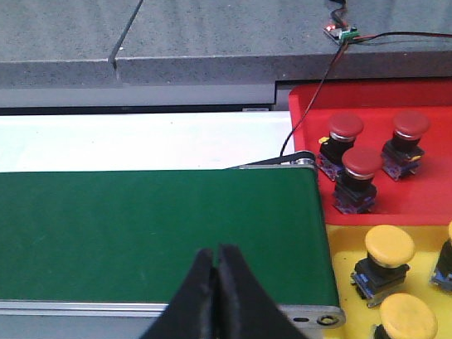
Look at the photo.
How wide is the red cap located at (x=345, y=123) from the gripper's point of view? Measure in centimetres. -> 4
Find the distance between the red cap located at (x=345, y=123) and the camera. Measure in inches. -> 17
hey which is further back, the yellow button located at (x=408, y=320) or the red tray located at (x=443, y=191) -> red tray
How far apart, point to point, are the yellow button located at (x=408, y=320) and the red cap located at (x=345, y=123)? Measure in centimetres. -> 22
